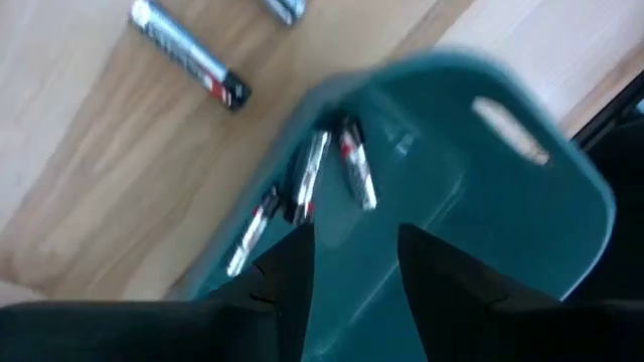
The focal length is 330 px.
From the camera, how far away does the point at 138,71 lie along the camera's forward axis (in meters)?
0.130

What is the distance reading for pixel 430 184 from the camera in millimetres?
206

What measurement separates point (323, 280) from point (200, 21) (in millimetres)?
158

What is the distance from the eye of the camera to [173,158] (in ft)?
0.492

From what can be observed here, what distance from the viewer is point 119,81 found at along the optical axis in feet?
0.425

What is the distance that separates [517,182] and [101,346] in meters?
0.215

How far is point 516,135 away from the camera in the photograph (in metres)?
0.203

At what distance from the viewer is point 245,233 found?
16.7 cm

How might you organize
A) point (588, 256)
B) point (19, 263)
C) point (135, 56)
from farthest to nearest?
point (588, 256) > point (19, 263) > point (135, 56)

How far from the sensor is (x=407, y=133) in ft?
0.610

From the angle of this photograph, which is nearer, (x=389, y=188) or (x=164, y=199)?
(x=164, y=199)

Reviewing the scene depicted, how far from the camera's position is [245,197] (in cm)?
16.7

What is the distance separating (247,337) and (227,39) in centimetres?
12.4

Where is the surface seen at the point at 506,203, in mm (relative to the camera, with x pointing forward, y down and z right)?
(201, 12, 113)

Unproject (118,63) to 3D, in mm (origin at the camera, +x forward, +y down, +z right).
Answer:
(127, -47, -81)

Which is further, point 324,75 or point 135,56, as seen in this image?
point 324,75

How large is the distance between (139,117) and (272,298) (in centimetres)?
11.5

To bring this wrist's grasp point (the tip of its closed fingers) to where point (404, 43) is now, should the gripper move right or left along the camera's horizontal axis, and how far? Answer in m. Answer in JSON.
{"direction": "right", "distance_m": 0.028}

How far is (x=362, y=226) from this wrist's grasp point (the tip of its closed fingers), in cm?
9.6

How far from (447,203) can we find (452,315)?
0.156m

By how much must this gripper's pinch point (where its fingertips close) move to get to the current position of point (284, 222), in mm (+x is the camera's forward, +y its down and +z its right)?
(72, 2, -33)

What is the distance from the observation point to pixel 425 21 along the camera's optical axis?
15.5cm

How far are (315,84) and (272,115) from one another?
0.025 m

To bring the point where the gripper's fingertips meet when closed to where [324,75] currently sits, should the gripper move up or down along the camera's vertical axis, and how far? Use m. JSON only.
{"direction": "up", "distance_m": 0.070}

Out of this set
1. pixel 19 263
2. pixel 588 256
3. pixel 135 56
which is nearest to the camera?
pixel 135 56

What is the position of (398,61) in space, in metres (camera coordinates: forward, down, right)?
(0.159, -0.060, 0.036)

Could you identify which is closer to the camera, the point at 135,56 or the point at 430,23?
the point at 135,56
